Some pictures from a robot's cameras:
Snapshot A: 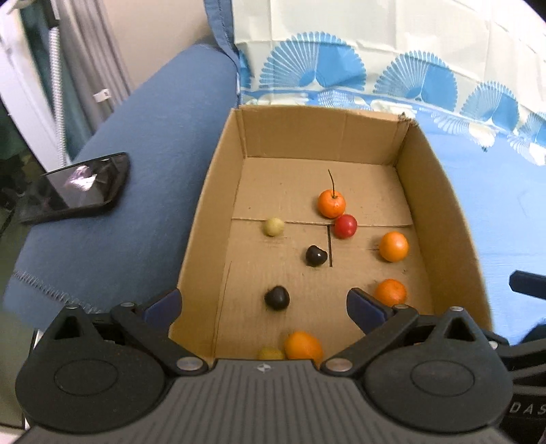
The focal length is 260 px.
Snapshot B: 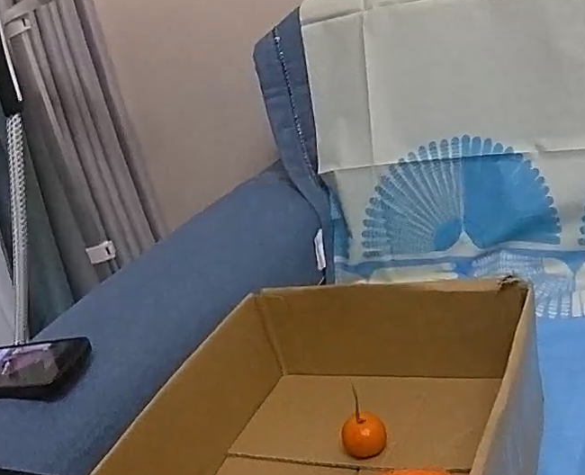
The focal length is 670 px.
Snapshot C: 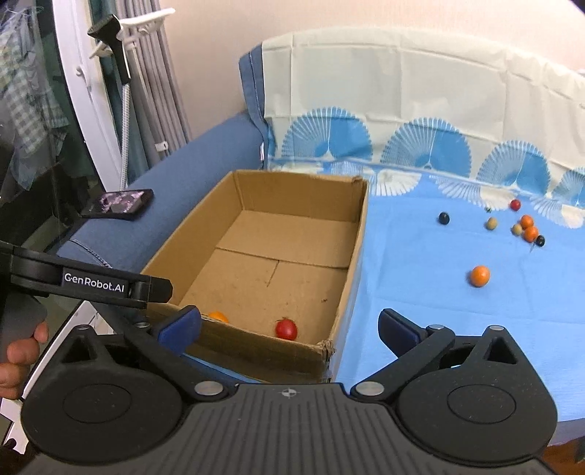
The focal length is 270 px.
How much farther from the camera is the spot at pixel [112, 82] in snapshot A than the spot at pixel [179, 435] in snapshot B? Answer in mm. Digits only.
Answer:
104
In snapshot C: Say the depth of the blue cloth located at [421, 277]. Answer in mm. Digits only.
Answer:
450
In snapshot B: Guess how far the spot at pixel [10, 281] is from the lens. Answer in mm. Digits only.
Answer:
1293
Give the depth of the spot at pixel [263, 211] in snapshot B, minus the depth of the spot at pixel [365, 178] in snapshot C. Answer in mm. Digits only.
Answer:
178
